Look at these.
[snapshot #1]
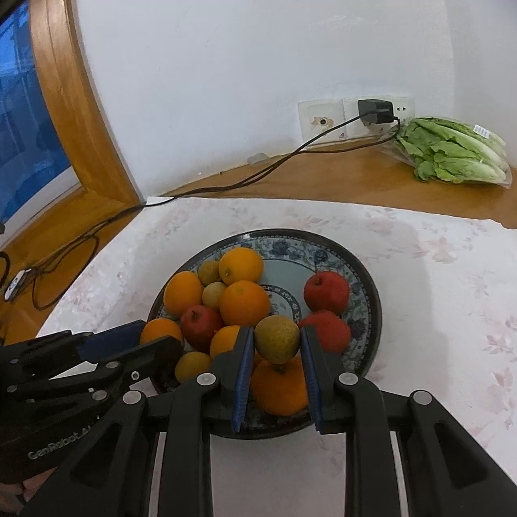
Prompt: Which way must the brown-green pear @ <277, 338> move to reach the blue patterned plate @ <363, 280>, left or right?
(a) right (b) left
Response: a

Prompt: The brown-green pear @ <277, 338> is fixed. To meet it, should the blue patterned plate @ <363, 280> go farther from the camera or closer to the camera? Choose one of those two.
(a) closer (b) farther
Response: a

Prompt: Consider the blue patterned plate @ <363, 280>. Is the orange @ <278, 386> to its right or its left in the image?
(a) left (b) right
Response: a

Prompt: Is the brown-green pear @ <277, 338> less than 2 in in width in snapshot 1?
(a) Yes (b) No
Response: a

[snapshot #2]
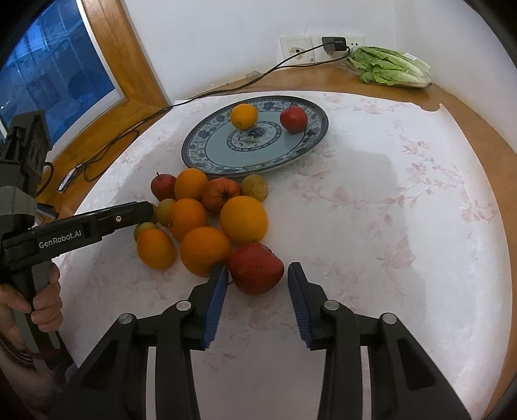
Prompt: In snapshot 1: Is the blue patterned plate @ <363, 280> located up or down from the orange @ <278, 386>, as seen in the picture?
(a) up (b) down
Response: a

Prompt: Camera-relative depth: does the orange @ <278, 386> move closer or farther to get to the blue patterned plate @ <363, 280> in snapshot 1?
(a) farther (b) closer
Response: a

